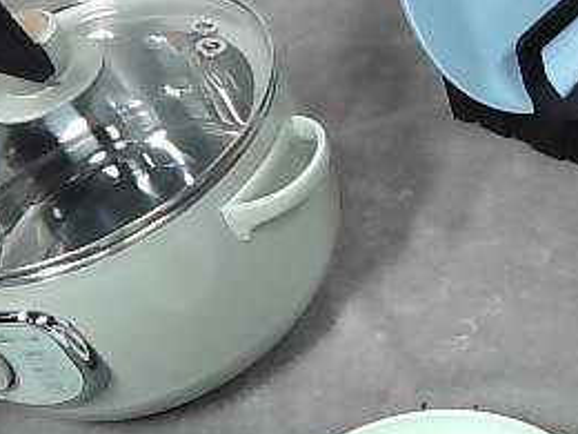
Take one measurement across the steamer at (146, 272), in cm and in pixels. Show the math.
Actual span ≈ 18.0 cm
Edge pixels: (43, 84), (212, 390)
Apparent span = √((212 - 43)² + (390 - 84)²) = 350 px
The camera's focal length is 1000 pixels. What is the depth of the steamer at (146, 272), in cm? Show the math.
Depth = focal length × actual span / apparent span = 1000 × 18.0 / 350 = 51.4 cm
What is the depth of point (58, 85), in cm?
51.7
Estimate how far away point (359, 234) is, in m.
0.635
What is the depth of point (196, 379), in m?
0.537
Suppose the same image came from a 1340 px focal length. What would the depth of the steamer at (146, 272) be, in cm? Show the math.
Depth = focal length × actual span / apparent span = 1340 × 18.0 / 350 = 68.9 cm
